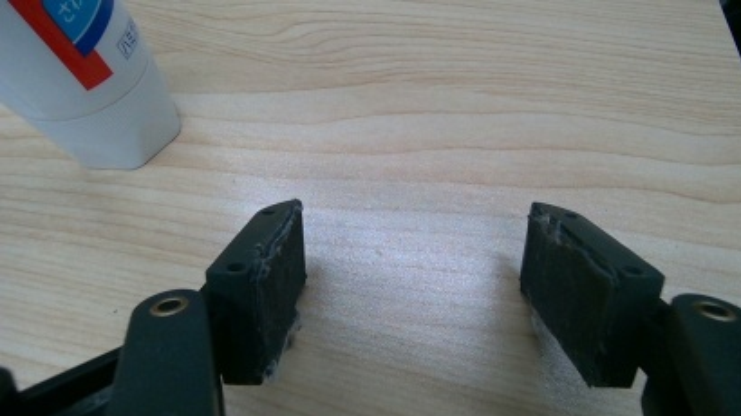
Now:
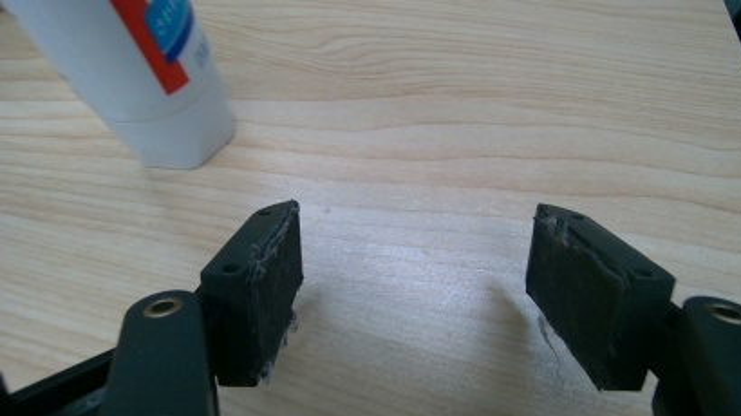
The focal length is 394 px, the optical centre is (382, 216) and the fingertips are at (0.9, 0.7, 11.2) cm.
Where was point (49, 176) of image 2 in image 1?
out of view
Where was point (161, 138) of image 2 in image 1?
[91, 137]
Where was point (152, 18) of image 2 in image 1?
[54, 3]
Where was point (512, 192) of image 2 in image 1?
[476, 186]
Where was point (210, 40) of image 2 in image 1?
[160, 29]
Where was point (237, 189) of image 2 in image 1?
[181, 189]
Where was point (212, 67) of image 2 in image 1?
[144, 58]
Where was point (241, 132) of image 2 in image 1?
[187, 128]
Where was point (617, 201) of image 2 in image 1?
[589, 193]
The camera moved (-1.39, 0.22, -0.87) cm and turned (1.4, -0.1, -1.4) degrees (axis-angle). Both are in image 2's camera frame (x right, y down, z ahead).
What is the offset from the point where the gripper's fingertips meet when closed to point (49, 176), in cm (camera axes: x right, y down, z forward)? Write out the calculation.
Same point in image 1: out of view, so can't triangulate
Depth by eye ≈ 13.2 cm
Right of the camera ≈ -11.3 cm
Down from the camera ≈ -1.4 cm
Offset = (right, down, depth) - fingertips = (-11.3, -1.4, 13.2) - (0.9, 0.7, 11.2) = (-12.2, -2.1, 2.0) cm
Would the fingertips close on that exact spot? no
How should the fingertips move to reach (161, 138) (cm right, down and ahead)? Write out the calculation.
Same point in image 1: (91, 137)
Lens distortion: small
With the camera's turn undone = (91, 137) rotated by (-1.4, 0.1, 1.4) degrees = (95, 140)
Shift in x = 95 - 161 = -66 px
Pixels from centre = 95 - 382 = -287 px
Depth = (focal length × move right - pixels from centre × move ahead) / shift = (394 × (-1.39) - (-287) × (-0.87)) / (-66) = (-547.66 - 249.69) / (-66) = -797.35 / (-66) = 12.1 cm
Right of the camera = (x - centre x) × depth / focal length = (161 - 382) × 12.1 / 394 = -6.8 cm
Down from the camera = (y - centre y) × depth / focal length = (138 - 216) × 12.1 / 394 = -2.4 cm
Offset = (right, down, depth) - fingertips = (-6.8, -2.4, 12.1) - (0.9, 0.7, 11.2) = (-7.7, -3.1, 0.9) cm
Would the fingertips close on that exact spot? no
